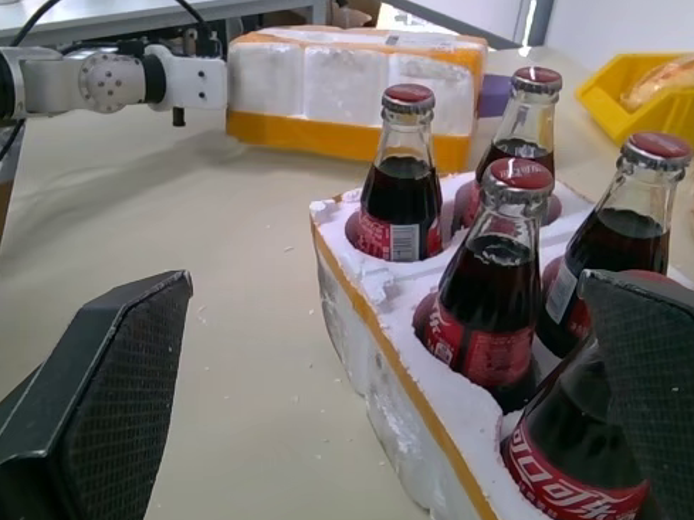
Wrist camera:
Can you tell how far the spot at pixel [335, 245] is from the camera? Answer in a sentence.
Relative to the camera, the spot at pixel [335, 245] sits at a depth of 33.3cm.
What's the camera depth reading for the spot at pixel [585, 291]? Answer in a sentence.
Measured from the camera, the spot at pixel [585, 291] is 10.1cm away.
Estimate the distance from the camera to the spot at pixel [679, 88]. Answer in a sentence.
The distance between the lens and the spot at pixel [679, 88] is 60.0cm.
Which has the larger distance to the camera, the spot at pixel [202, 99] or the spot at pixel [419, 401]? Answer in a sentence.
Of the pair the spot at pixel [202, 99] and the spot at pixel [419, 401], the one farther out is the spot at pixel [202, 99].
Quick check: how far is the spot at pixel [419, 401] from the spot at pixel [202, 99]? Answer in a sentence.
The estimated distance from the spot at pixel [202, 99] to the spot at pixel [419, 401] is 42.8cm.
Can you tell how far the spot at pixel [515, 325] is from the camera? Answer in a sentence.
Seen from the camera, the spot at pixel [515, 325] lies at a depth of 25.4cm.
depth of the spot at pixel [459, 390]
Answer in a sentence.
Seen from the camera, the spot at pixel [459, 390] lies at a depth of 25.1cm.
